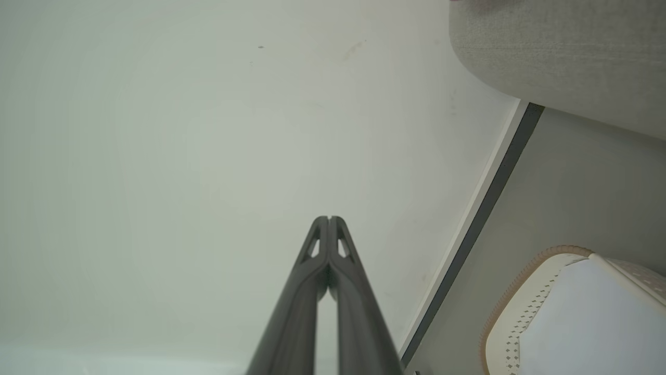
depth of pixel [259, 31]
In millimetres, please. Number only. 432
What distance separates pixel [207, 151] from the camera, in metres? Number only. 0.537
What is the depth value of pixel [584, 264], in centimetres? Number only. 34.9
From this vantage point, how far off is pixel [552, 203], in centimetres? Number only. 49.6
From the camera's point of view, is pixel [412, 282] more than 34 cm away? yes
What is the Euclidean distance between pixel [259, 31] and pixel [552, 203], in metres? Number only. 0.642
